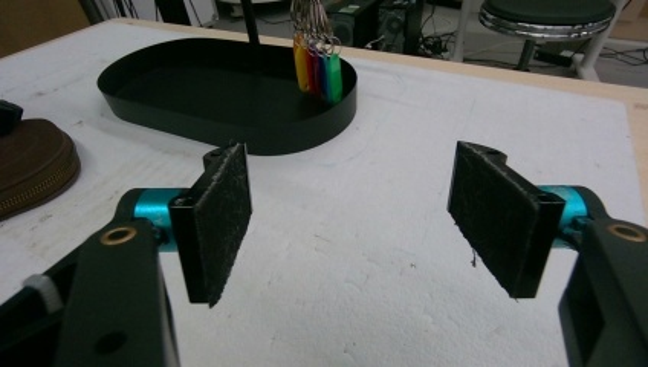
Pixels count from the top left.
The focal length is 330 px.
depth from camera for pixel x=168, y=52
0.431 metres
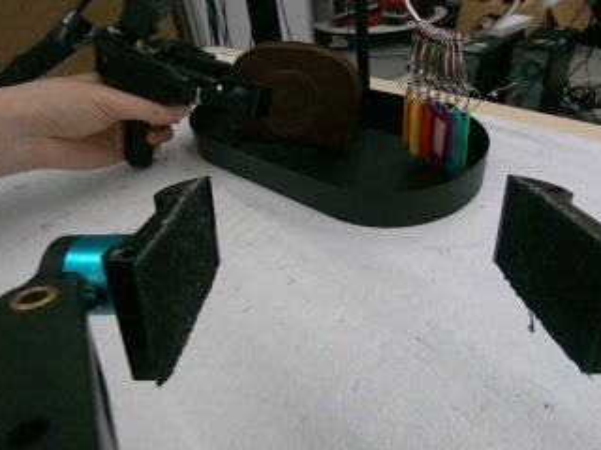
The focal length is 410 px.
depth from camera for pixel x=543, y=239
0.091 metres
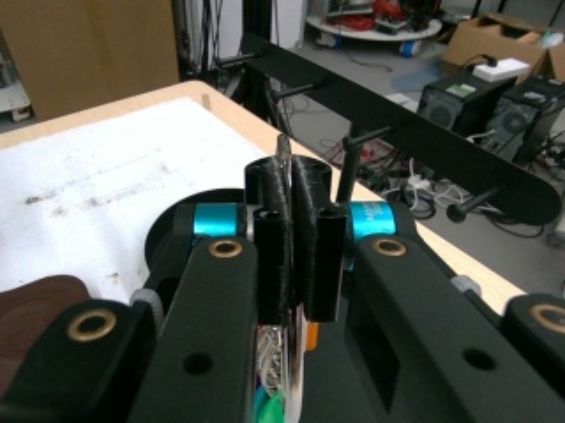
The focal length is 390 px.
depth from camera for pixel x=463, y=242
1.394 metres
